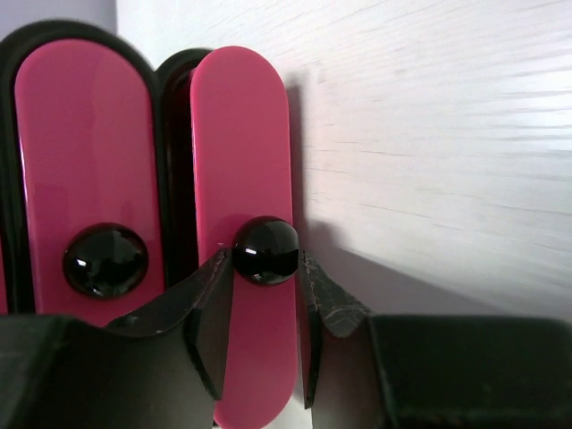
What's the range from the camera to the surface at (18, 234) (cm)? 12.7
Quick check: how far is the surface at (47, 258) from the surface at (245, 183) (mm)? 82
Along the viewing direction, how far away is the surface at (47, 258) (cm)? 13.2
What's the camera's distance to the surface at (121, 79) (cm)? 14.2
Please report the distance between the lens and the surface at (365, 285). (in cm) 15.2
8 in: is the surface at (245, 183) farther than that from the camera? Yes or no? No.
